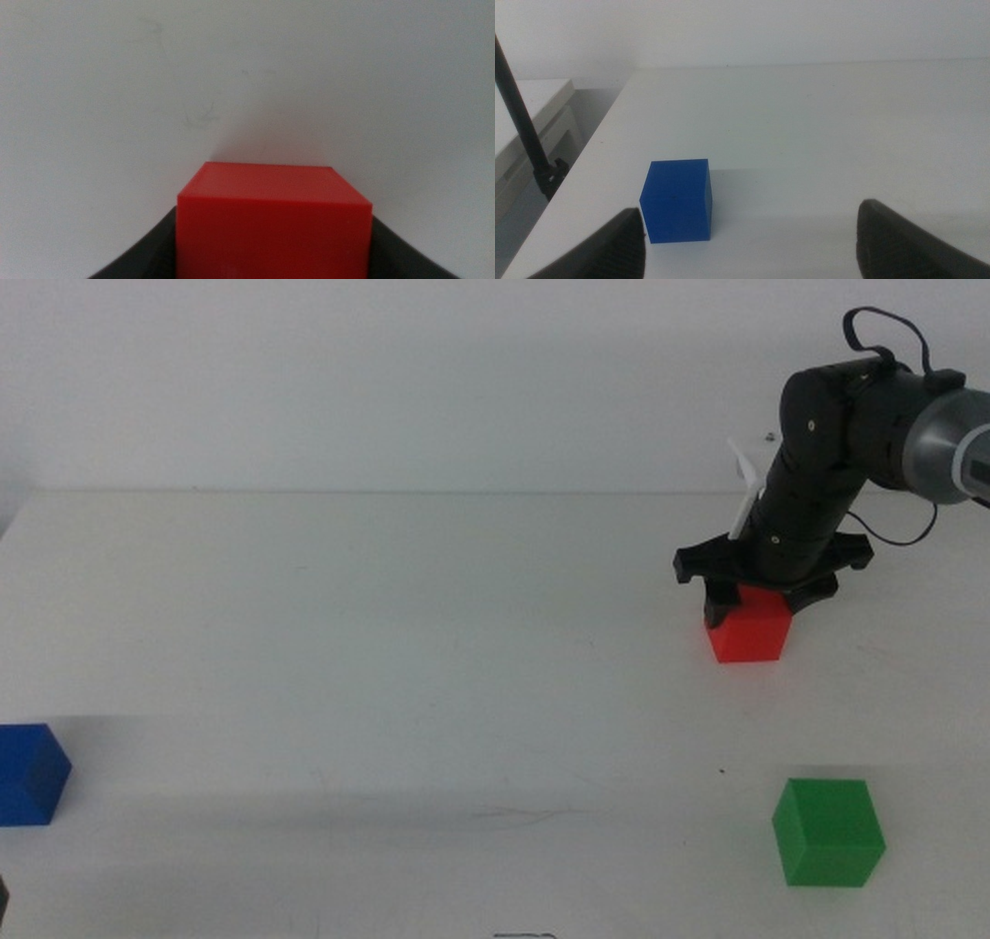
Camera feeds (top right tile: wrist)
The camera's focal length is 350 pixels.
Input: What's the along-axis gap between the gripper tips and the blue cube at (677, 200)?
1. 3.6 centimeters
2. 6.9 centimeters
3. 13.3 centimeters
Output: 3
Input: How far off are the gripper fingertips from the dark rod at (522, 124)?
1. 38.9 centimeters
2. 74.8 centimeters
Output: 1
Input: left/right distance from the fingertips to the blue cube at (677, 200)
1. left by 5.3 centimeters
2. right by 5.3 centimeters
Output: 1
